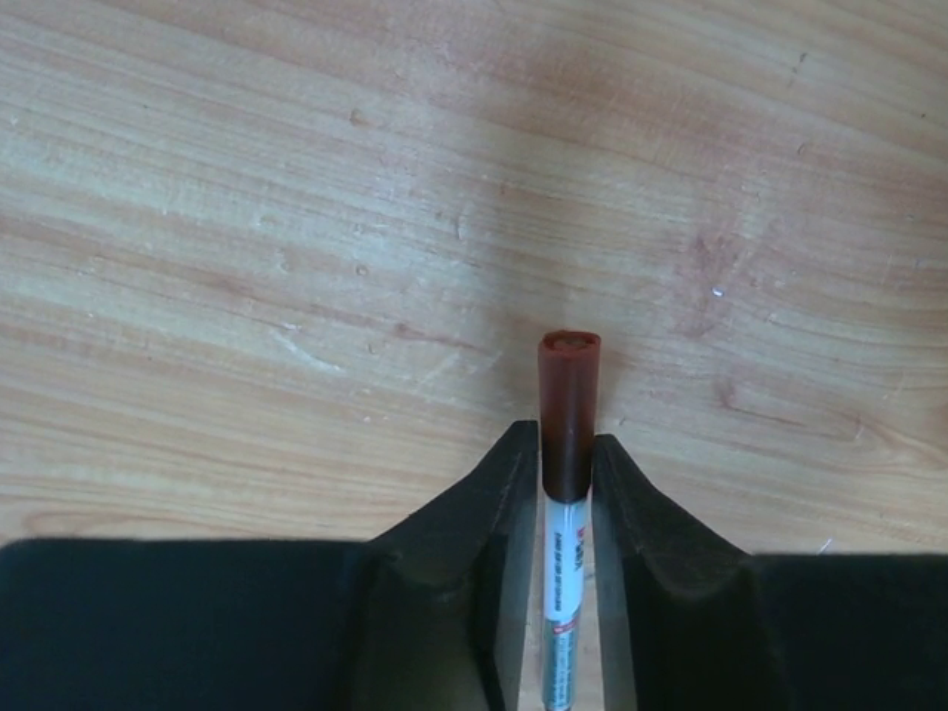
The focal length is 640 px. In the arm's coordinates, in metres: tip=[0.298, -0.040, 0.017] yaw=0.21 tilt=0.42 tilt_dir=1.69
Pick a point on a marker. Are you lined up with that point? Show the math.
Marker: at (569, 348)
Spot straight below the gripper: (562, 441)
Gap right in the image: about 0.000 m
Gap up in the image: about 0.031 m
Image right, in the arm's axes = (cos(yaw), sin(yaw)) = (cos(0.21), sin(0.21)) = (0.978, 0.208)
Image up, in the arm's axes = (-sin(yaw), cos(yaw)) = (-0.208, 0.978)
Move = gap right * image right + gap up * image up = 0.000 * (0.978, 0.208) + 0.031 * (-0.208, 0.978) = (-0.006, 0.030) m
Goal = tip + move = (0.298, -0.040) + (-0.006, 0.030) = (0.292, -0.010) m
Distance to move = sqrt((-0.006)^2 + 0.030^2) = 0.031 m
Lined up (within 0.02 m)? 0.031 >= 0.02, so no
